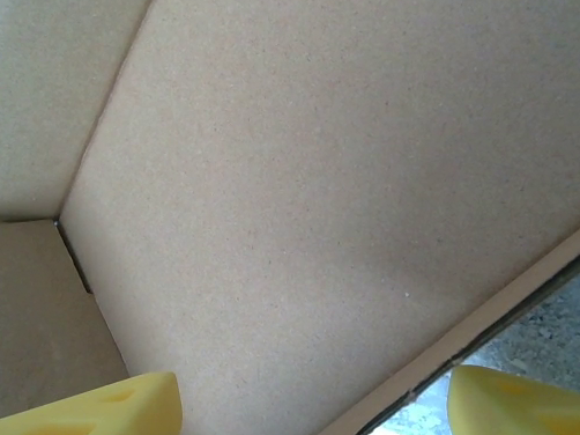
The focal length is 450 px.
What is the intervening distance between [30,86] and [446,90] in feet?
0.525

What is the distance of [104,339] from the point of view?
0.668 feet

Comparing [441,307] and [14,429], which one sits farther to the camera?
[441,307]

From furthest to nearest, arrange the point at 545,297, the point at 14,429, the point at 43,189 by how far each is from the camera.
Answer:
the point at 43,189 > the point at 545,297 > the point at 14,429

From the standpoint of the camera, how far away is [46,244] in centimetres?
22.2

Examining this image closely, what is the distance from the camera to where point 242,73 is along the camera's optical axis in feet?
0.486

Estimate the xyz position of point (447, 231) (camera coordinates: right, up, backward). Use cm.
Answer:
(3.8, -0.3, -10.6)

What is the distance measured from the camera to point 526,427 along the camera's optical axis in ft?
0.211

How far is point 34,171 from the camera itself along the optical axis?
0.211 meters

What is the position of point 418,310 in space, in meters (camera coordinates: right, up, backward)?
(0.032, -0.023, -0.111)

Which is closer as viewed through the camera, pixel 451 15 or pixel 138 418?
pixel 138 418

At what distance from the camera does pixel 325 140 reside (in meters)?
0.128

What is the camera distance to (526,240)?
0.310ft

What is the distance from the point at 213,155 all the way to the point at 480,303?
3.93 inches

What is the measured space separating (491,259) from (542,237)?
0.039ft

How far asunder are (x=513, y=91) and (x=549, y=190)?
2.2 centimetres

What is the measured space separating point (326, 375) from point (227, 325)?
43mm

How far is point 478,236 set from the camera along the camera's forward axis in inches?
3.98

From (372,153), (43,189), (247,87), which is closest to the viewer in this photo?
(372,153)

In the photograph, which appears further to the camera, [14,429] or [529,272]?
[529,272]

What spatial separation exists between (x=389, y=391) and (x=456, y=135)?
0.067 meters

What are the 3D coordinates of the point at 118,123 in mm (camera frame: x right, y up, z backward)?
(-74, 41, -198)

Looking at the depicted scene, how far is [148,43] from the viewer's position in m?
0.181
